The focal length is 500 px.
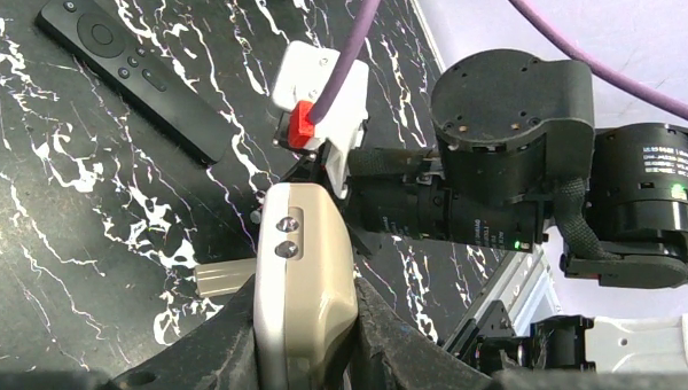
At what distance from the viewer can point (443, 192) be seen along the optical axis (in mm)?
292

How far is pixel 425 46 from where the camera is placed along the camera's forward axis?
2.292 feet

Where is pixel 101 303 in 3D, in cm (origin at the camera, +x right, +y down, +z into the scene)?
(-15.1, 6.7, 29.6)

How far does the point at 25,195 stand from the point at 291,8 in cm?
32.1

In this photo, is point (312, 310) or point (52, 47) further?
point (52, 47)

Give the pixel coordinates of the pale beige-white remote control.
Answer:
(299, 274)

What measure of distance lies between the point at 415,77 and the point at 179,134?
0.382m

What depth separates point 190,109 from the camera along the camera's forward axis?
14.54 inches

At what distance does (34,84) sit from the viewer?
0.986ft

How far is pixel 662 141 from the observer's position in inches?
10.39

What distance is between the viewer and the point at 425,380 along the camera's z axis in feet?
0.236

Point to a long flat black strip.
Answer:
(134, 57)

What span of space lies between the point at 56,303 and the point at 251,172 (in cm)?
18.3

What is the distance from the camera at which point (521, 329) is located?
2.334 ft

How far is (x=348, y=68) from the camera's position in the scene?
0.788 ft

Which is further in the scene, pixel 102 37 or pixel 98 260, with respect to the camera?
pixel 102 37

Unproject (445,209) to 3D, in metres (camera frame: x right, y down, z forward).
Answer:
(0.058, 0.009, 0.292)

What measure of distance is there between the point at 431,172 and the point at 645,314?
643 mm

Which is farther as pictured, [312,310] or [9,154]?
[9,154]
